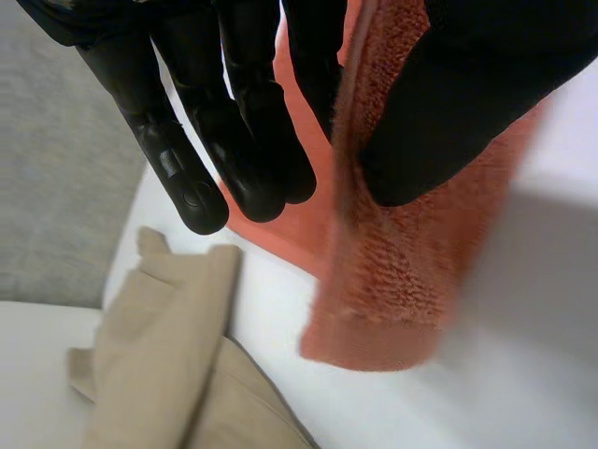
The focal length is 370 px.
1. Assess if the beige cloth @ (178, 373) is at a larger distance from the camera than the spot at (136, 282). Write 1 for yes and 0 for no.
0
